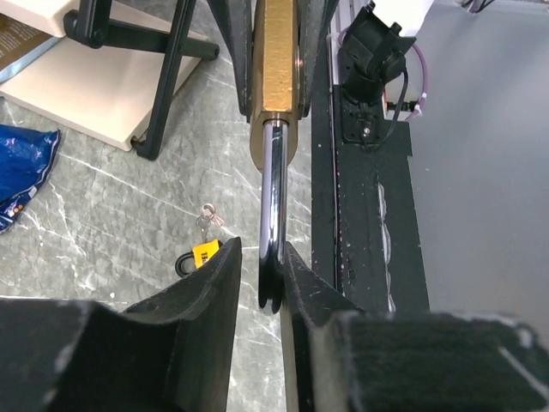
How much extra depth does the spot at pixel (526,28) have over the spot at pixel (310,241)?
200 mm.
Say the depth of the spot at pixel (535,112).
588 mm.
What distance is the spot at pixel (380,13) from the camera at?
420 mm.
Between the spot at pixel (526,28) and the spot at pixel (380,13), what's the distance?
463 mm.
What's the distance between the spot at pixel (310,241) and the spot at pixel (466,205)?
248 mm.
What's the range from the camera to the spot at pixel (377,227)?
482 mm.
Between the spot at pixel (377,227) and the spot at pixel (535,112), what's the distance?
386 mm.
